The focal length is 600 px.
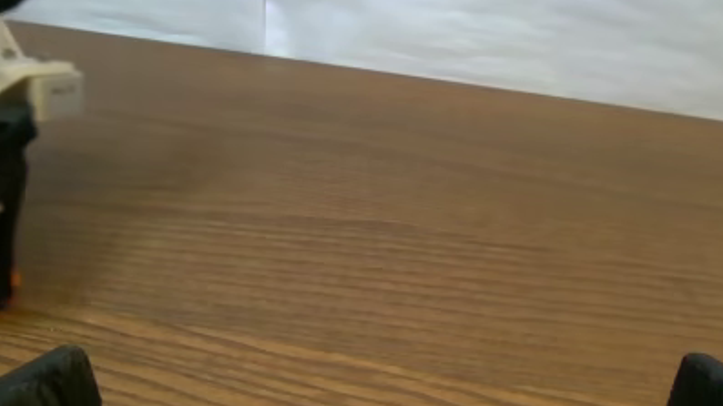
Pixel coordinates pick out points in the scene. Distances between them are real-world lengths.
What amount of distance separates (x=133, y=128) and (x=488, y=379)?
1.168ft

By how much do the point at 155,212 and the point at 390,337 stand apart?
7.42 inches

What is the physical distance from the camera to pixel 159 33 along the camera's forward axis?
2.184ft

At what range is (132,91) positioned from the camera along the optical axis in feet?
1.83

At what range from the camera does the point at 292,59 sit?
2.125ft

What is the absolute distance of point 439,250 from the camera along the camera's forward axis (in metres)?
0.39

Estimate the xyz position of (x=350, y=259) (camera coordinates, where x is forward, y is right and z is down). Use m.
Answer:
(0.381, -0.007, 0.036)

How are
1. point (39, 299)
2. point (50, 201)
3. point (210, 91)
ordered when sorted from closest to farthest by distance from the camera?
point (39, 299), point (50, 201), point (210, 91)

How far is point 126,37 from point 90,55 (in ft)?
0.20

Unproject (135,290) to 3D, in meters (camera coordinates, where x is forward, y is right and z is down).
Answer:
(0.347, -0.130, 0.050)

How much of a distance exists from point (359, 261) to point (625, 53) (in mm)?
379

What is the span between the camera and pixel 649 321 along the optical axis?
349 mm

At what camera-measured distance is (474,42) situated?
0.60 meters

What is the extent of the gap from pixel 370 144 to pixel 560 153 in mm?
165

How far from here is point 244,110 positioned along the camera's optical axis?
543 mm

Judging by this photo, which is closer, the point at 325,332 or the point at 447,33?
the point at 325,332

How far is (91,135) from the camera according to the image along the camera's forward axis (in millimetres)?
489

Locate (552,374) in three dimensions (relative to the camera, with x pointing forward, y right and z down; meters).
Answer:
(0.312, 0.101, 0.091)

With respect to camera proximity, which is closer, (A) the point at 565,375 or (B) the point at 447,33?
(A) the point at 565,375

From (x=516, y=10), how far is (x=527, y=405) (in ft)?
1.35

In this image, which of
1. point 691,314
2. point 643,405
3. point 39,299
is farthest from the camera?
point 691,314

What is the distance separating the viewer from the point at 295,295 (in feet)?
1.15

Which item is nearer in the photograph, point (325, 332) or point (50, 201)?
point (325, 332)
